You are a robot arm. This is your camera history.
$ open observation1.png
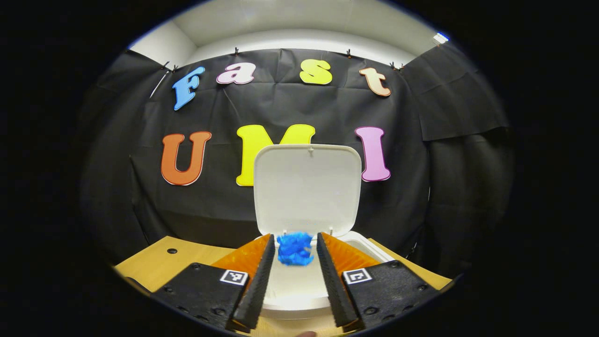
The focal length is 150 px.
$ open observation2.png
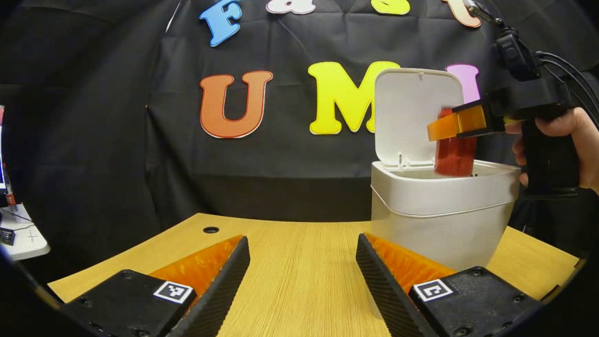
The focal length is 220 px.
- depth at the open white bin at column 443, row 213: 196mm
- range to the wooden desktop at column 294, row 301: 341mm
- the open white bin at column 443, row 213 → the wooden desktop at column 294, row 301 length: 314mm
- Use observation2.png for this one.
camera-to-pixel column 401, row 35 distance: 716mm
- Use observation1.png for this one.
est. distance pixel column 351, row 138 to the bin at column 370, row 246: 609mm
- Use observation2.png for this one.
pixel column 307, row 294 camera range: 364mm
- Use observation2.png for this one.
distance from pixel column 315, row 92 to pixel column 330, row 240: 583mm
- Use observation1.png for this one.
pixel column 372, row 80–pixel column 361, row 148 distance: 573mm
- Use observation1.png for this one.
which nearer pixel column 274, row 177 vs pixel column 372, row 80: pixel column 274, row 177
